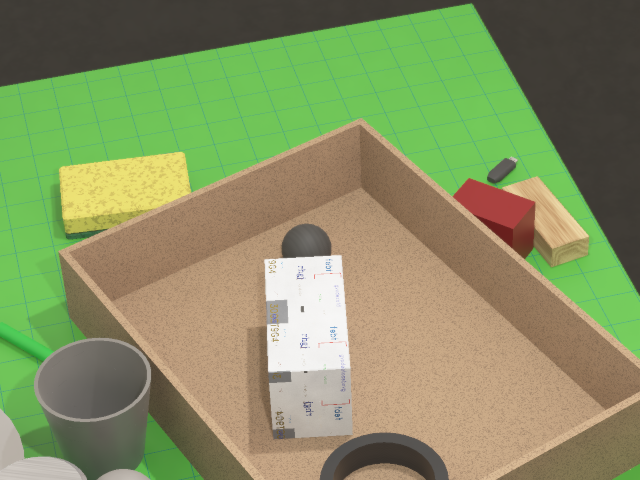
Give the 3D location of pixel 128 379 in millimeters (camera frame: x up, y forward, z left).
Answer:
(-108, 1420, 148)

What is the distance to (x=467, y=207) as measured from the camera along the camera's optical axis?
1556mm

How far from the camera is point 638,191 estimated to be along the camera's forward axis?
3021mm

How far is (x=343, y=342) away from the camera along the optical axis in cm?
140.5

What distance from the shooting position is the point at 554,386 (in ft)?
4.807

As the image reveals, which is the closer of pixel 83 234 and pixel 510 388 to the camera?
pixel 510 388

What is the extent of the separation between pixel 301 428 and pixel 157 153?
1.279 feet

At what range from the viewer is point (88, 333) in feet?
4.988

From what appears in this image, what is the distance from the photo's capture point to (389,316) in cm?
153.3

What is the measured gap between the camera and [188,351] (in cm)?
151.0

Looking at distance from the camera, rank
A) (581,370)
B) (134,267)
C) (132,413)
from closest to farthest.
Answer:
(132,413)
(581,370)
(134,267)

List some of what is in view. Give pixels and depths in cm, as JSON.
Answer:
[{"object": "plug", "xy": [502, 170], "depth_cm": 166.2}, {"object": "block", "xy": [552, 224], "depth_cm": 158.1}]

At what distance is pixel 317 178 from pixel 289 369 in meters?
0.280

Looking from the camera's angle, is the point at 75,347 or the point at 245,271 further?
the point at 245,271

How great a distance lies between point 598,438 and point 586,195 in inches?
66.89

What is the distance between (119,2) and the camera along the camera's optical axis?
11.456ft

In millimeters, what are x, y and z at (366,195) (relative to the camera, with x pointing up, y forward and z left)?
(40, 1651, -42)

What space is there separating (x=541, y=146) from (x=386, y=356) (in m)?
0.310
